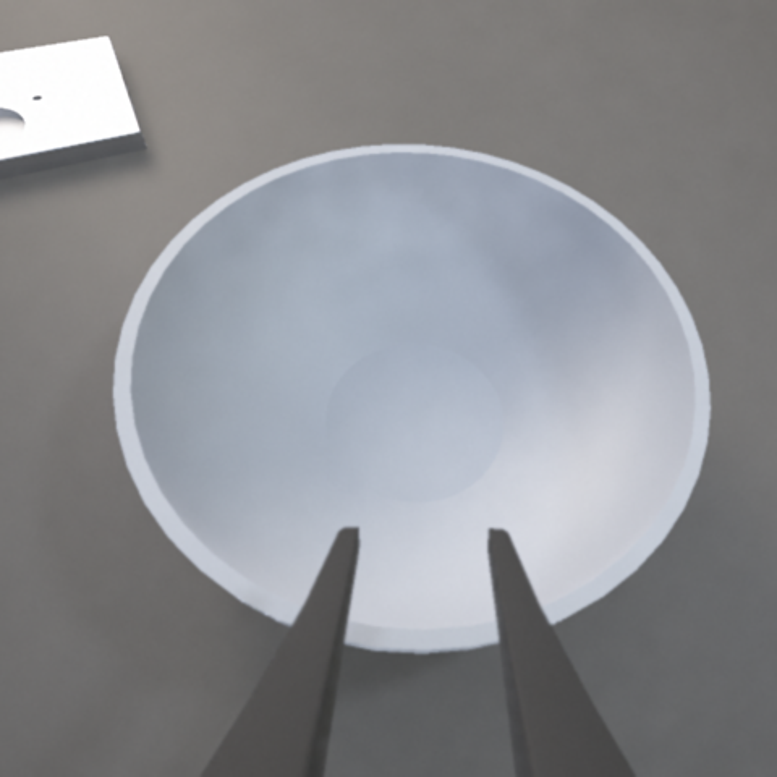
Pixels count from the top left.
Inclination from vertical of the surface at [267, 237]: 21°
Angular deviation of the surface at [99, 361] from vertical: 90°
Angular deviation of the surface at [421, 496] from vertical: 87°
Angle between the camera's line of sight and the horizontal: 60°
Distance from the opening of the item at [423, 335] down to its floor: 48 millimeters
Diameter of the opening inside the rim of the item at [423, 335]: 147 millimeters
